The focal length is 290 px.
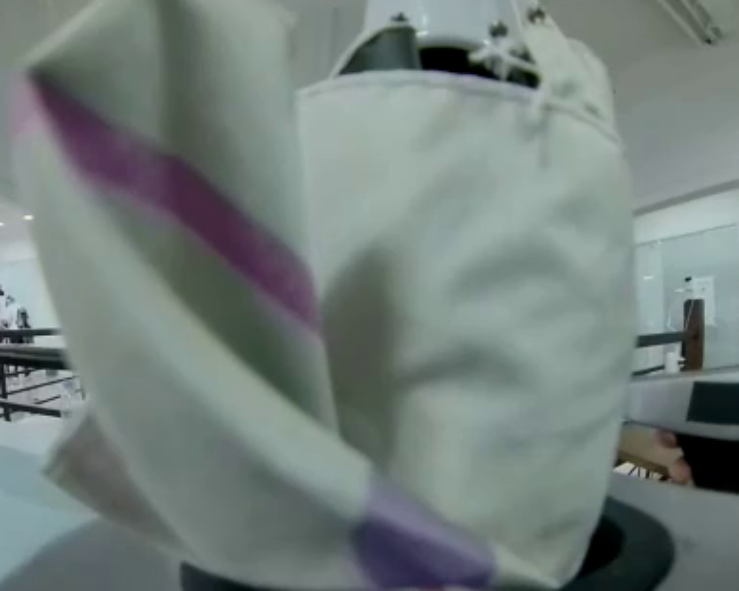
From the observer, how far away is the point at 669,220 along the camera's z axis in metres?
2.589

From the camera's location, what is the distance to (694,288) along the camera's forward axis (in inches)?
58.96

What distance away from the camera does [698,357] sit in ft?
4.466

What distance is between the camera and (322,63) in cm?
262.3

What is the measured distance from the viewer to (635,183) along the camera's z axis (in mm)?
2154

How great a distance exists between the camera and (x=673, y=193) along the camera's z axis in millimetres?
1692

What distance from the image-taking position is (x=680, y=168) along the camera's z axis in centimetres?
157.2
